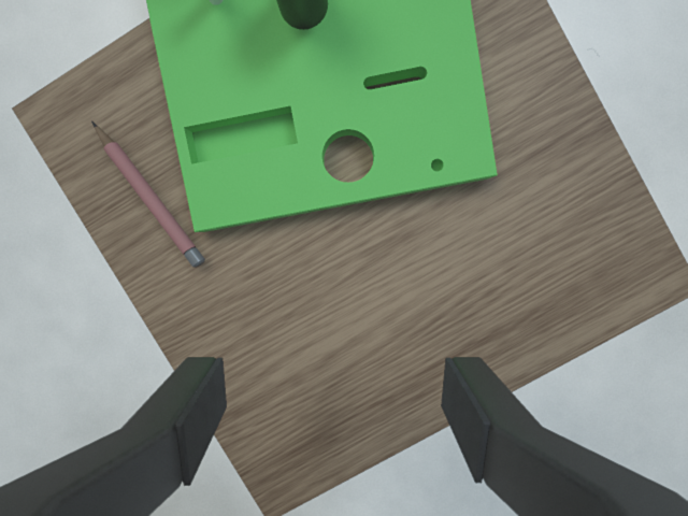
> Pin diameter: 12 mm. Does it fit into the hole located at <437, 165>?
No
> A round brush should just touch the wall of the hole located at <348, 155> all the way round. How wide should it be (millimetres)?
26
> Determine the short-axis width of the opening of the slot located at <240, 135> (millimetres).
18
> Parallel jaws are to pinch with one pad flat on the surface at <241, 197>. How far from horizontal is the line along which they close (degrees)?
90
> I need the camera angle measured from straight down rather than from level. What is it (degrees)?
4
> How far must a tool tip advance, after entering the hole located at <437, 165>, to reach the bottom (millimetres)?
5
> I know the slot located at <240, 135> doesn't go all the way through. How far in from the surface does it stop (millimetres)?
9
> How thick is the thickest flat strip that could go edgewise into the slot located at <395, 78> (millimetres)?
6
